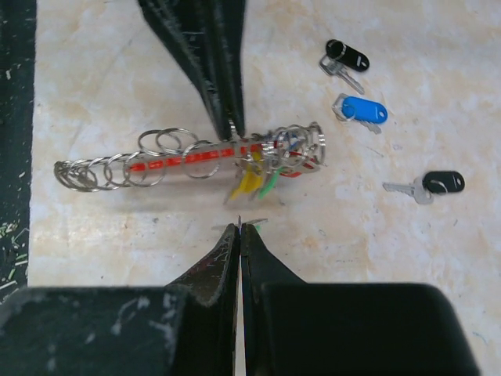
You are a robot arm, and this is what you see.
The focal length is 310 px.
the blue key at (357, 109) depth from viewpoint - 11.2 inches
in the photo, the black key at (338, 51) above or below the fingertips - Above
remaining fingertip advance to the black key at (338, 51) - 8.2 inches
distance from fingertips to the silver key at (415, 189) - 8.3 inches
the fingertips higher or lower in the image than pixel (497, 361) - Higher
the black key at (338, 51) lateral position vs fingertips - Right: 3.5 inches
